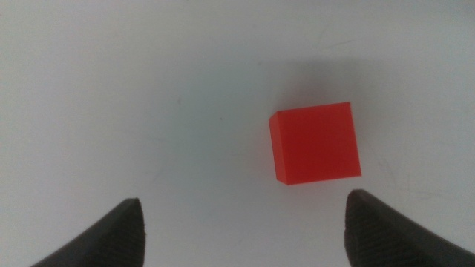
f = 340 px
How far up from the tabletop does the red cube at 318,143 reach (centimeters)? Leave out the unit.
5.5
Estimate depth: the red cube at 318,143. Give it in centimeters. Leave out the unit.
22.1
